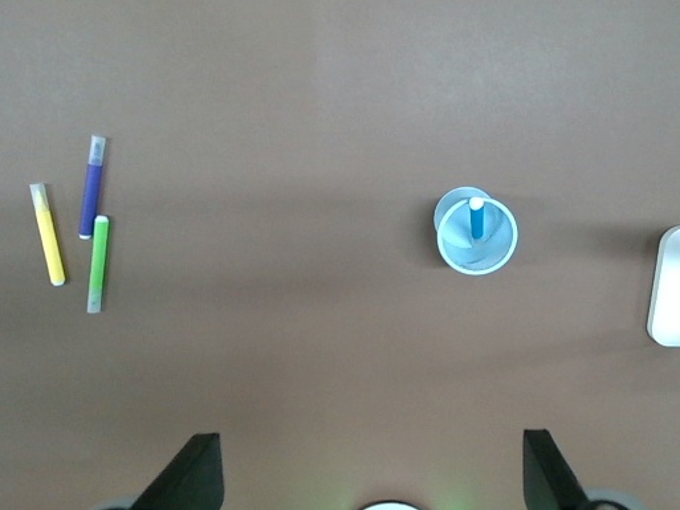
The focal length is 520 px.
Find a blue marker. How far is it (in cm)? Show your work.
Location: (98, 143)
Endpoints: (85, 239), (98, 136)
Size in pixels = √((98 − 85)² + (239 − 136)²) = 104 px
Real size ≈ 13.1 cm
Distance from the camera = focal length × real size ÷ size in pixels = 520 × 13.1 ÷ 104 = 65.5 cm
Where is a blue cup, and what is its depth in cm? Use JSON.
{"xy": [475, 256], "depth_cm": 63.4}
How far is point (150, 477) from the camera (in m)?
0.753
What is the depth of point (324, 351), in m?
0.710
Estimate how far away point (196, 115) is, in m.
0.627
